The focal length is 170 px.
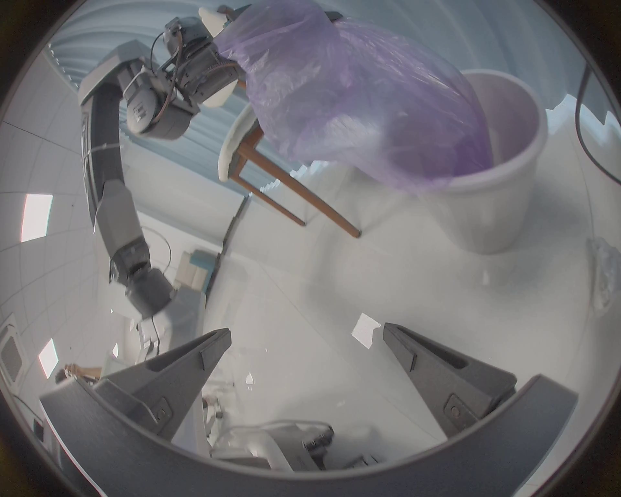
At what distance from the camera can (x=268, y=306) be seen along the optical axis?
824mm

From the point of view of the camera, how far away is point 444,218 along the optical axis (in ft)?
1.00

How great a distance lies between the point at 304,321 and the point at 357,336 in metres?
0.23

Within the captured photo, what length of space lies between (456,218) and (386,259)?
19.0 cm

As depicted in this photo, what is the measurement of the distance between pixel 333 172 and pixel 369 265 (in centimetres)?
55.9

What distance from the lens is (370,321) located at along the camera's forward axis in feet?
1.21

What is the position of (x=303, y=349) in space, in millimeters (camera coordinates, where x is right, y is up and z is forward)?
(-22, -332, 506)

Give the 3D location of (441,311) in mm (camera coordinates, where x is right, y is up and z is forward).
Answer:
(247, -115, 253)

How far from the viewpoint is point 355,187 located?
0.61 metres

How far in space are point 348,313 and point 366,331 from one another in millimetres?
75

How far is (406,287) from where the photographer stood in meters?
0.33

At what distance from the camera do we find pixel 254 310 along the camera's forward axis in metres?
0.94

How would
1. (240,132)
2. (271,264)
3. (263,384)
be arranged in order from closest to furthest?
(240,132), (263,384), (271,264)

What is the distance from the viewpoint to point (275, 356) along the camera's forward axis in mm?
614

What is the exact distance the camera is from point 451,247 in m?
0.28

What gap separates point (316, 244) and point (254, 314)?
1.961 feet

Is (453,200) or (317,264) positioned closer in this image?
(453,200)

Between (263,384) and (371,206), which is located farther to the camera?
(263,384)

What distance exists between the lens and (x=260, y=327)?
2.661 ft

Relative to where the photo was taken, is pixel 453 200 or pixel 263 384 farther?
pixel 263 384

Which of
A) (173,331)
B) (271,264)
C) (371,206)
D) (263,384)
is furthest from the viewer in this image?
(271,264)

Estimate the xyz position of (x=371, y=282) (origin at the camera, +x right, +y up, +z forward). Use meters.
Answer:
(0.158, -0.084, 0.413)

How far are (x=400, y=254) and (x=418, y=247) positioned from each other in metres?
0.05
